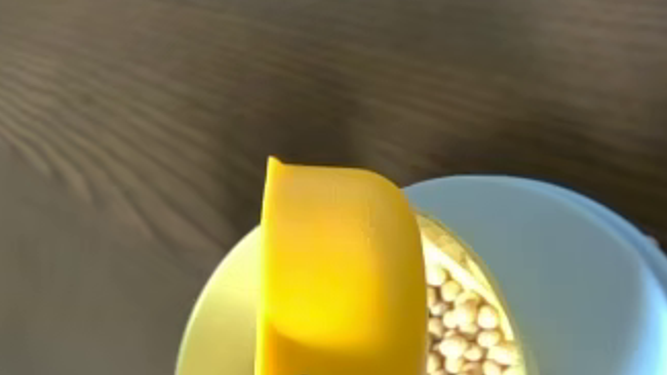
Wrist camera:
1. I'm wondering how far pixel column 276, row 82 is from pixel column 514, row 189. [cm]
17.0 cm
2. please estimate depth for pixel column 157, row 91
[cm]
41.8 cm
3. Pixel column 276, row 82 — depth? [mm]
360 mm
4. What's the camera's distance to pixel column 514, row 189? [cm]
22.8 cm
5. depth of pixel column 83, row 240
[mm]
413 mm
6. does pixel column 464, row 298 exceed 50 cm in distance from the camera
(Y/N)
N
